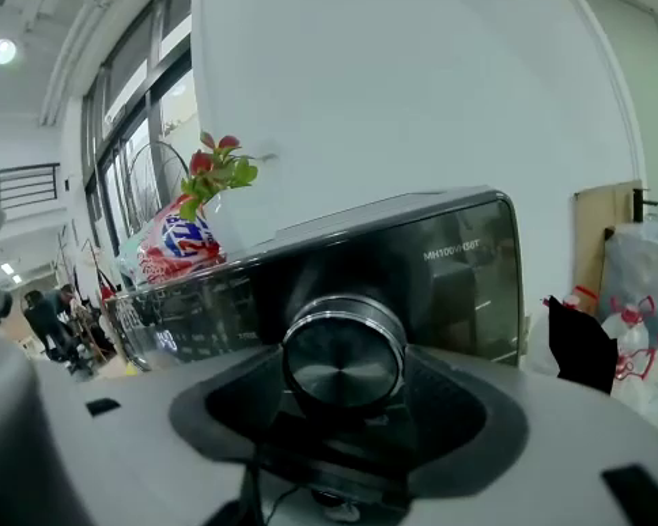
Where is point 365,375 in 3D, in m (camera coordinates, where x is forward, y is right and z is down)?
(0.093, 0.017, 0.055)

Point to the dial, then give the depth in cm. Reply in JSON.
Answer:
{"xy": [341, 364], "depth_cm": 9.4}

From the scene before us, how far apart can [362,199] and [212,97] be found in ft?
3.332

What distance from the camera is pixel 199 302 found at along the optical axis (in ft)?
0.443

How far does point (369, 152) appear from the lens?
0.764m

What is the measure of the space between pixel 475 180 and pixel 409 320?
2.848ft

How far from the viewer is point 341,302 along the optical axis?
0.100m

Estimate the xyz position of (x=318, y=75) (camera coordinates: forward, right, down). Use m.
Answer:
(0.701, -0.058, -0.820)

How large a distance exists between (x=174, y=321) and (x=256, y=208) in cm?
14.4

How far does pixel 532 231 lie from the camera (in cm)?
65.1

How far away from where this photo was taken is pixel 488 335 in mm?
93

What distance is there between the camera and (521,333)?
0.290ft

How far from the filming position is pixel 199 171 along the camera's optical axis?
20.9cm

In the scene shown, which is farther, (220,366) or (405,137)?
(405,137)

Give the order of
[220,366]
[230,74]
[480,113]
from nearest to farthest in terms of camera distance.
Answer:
1. [220,366]
2. [480,113]
3. [230,74]

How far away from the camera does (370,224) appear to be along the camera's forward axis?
0.098 metres

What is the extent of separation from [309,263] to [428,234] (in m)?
0.061
